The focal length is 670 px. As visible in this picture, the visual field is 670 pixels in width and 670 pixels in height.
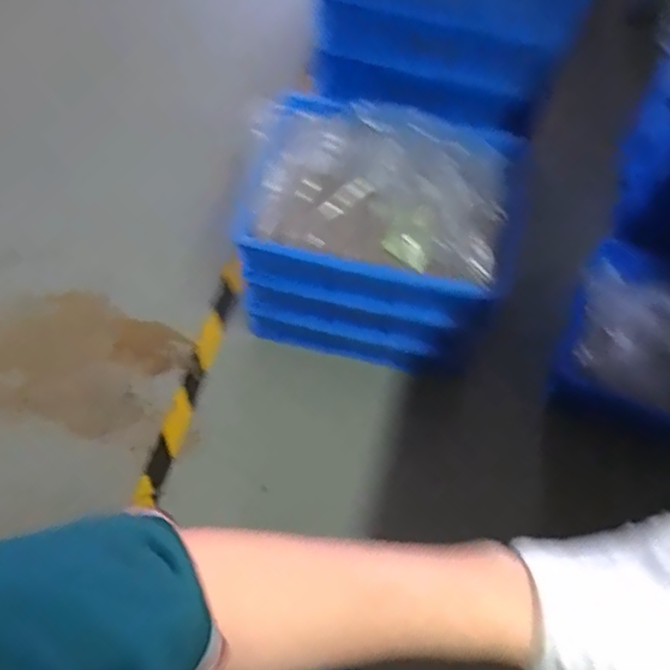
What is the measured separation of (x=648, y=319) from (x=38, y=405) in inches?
41.07

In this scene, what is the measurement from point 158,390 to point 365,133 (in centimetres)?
56.2

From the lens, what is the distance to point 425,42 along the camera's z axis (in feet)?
3.530

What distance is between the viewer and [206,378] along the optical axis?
1.172 metres

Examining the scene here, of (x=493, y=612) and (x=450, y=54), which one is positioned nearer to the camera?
(x=493, y=612)

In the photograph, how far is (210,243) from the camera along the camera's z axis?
142.3 cm

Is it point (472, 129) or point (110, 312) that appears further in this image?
point (110, 312)

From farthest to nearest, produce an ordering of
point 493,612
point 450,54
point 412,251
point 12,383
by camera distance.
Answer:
point 12,383 > point 450,54 > point 412,251 > point 493,612

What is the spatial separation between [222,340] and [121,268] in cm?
34.9

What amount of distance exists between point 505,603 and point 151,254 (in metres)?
1.221

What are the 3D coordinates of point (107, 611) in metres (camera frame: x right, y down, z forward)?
(-0.083, 0.101, 0.245)

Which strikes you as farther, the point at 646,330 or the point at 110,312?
the point at 110,312

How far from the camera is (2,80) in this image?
5.317 feet

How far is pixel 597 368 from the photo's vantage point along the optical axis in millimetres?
1121

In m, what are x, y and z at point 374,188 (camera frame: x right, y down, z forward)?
(0.059, -0.215, 0.987)

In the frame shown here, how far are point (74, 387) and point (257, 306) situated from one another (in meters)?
0.355

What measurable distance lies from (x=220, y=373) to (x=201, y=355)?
0.209ft

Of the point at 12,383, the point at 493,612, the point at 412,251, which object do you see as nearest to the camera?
the point at 493,612

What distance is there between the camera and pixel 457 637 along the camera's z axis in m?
0.309

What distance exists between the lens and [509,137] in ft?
3.645

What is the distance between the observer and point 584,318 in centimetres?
114.6

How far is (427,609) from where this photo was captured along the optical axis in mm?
311

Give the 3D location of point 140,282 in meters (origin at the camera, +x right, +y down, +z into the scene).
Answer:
(-0.408, -0.110, 1.403)
